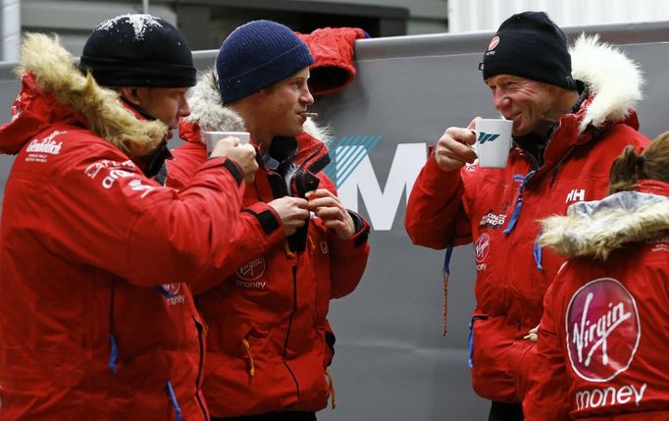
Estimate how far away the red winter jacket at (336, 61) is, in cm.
946.1
